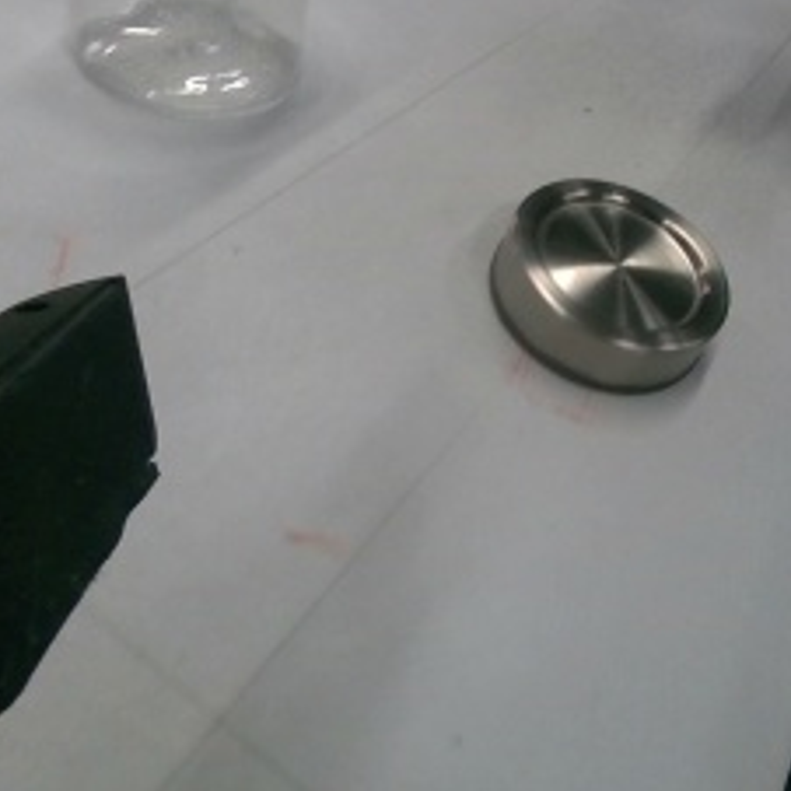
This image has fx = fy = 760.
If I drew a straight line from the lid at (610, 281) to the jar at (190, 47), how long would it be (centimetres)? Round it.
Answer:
Roughly 17 centimetres in a straight line.
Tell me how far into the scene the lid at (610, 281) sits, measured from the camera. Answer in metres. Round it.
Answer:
About 0.23 metres from the camera.
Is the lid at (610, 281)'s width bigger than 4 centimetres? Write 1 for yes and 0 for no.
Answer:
1
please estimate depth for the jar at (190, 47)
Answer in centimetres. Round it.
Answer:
27 centimetres or so.
